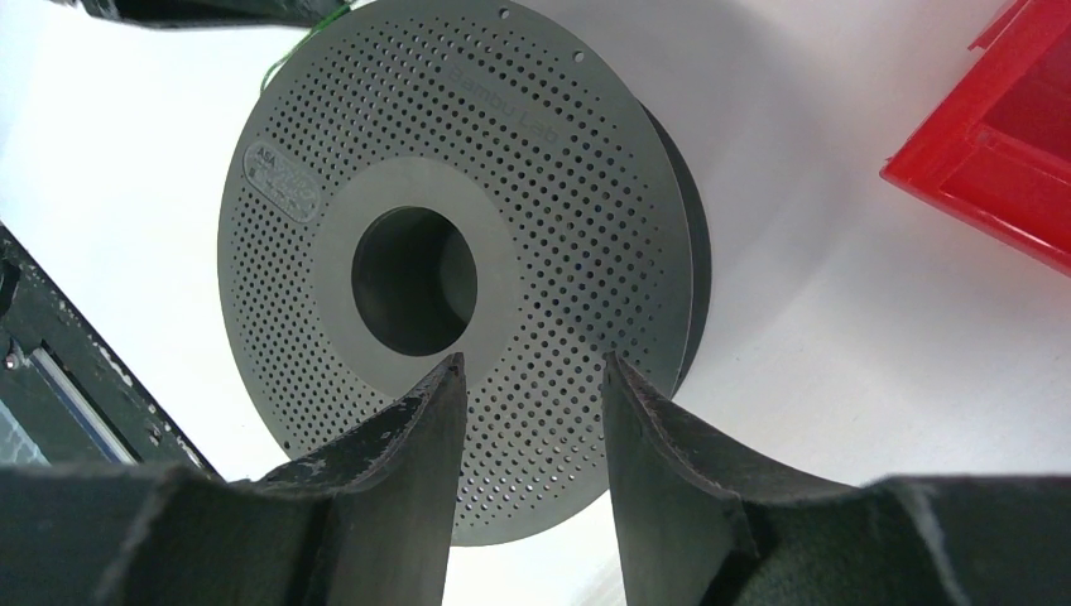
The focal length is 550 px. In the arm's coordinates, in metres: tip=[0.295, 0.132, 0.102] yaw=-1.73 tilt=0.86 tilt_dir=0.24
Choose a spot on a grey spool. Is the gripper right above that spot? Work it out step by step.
Grey spool: pixel (462, 211)
Where the gripper would land: (571, 346)
Error right in the picture ≈ -0.039 m
Error up in the picture ≈ 0.043 m
Picture right, in the arm's axes = (cos(yaw), sin(yaw)) = (cos(-1.73), sin(-1.73)) = (-0.159, -0.987)
Picture up, in the arm's axes = (-sin(yaw), cos(yaw)) = (0.987, -0.159)
Move = error right × picture right + error up × picture up = -0.039 × (-0.159, -0.987) + 0.043 × (0.987, -0.159) = (0.049, 0.032) m
Goal = tip + move = (0.295, 0.132) + (0.049, 0.032) = (0.344, 0.164) m
Length of the move = √(0.049² + 0.032²) = 0.059 m
Lined up (within 0.02 m)? 0.059 ≥ 0.02, so no
